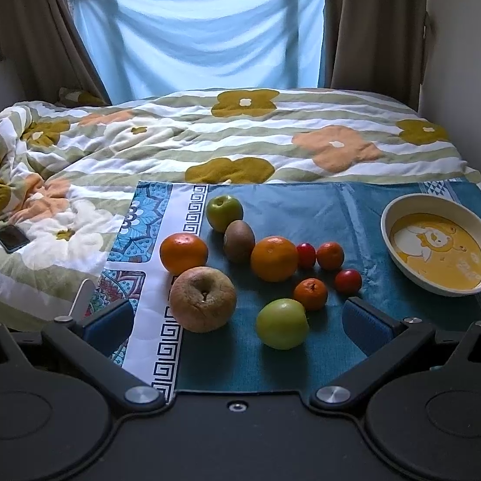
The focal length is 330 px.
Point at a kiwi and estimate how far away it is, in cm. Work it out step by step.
Location: (239, 235)
Endpoints: (238, 264), (240, 220)
Apparent size = √((240 − 238)² + (264 − 220)²) = 44 px
Actual size ≈ 5.9 cm
Depth = focal length × actual size / apparent size = 330 × 5.9 / 44 = 44.3 cm
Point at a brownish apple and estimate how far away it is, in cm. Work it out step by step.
Location: (202, 299)
Endpoints: (178, 276), (226, 323)
Apparent size = √((226 − 178)² + (323 − 276)²) = 67 px
Actual size ≈ 7.2 cm
Depth = focal length × actual size / apparent size = 330 × 7.2 / 67 = 35.5 cm
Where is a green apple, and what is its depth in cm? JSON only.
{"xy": [281, 323], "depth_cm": 31.7}
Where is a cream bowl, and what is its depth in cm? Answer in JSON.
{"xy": [396, 213], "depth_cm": 46.2}
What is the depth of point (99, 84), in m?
1.586
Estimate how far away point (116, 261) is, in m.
0.445
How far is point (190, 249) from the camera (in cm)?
40.0
